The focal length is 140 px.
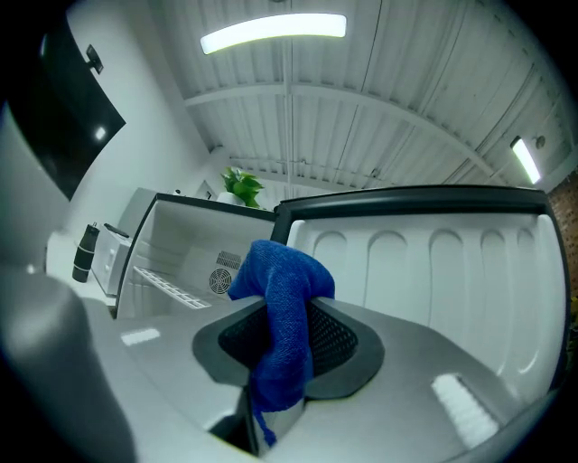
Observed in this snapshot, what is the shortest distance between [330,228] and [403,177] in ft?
8.375

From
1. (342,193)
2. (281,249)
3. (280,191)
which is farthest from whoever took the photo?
(280,191)

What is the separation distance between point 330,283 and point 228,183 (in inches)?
17.63

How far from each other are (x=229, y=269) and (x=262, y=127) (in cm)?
209.3

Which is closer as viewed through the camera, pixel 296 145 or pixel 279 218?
pixel 279 218

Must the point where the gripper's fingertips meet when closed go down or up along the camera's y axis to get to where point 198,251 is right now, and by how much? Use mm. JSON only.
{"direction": "down", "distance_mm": 34}

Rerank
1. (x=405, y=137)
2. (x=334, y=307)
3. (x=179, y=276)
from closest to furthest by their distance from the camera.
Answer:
(x=334, y=307) → (x=179, y=276) → (x=405, y=137)

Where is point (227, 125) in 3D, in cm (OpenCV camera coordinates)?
(-101.2, -163.7, 174.0)

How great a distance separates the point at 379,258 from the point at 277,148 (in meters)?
2.358

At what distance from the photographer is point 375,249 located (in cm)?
12.6

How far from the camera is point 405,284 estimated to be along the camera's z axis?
0.320 ft

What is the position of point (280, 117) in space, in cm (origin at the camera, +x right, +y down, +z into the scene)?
(-14.3, -149.2, 152.6)

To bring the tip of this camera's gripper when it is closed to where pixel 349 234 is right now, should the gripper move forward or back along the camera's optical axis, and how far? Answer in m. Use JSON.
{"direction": "forward", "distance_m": 0.039}

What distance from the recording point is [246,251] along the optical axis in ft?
1.468

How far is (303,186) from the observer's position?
8.178ft

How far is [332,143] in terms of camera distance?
1704 mm

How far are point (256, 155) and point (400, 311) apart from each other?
8.779 ft

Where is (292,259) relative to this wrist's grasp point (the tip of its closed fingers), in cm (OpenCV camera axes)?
(0.8, -3.1, -0.8)

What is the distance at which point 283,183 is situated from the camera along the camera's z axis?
2.576 metres

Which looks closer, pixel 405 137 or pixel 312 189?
pixel 405 137

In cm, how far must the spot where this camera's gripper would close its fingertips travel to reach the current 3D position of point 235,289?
5.0

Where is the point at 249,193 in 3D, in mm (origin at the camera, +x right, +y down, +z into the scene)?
(-135, -117, 429)

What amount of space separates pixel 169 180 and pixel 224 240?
186.0 centimetres

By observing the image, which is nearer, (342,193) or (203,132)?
(342,193)

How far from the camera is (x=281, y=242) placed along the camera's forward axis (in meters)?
0.174

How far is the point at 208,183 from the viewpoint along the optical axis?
2015 millimetres

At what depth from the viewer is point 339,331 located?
0.062m
